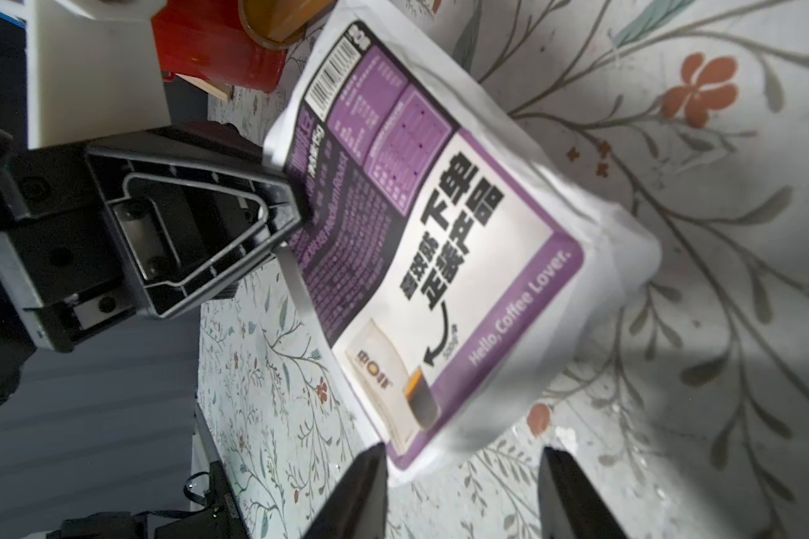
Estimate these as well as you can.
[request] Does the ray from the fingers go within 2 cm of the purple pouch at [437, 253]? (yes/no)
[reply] No.
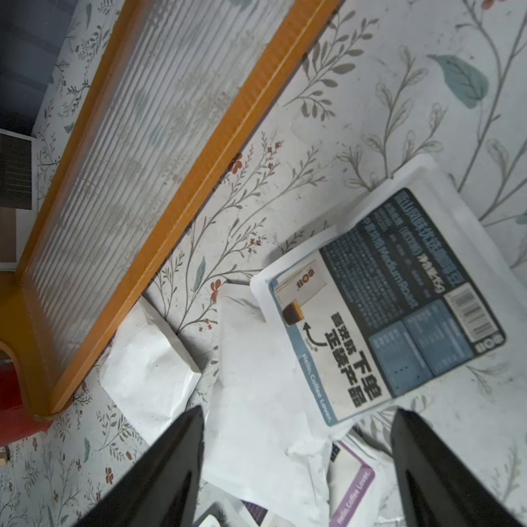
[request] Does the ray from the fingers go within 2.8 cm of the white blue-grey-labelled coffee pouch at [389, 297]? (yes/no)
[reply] No.
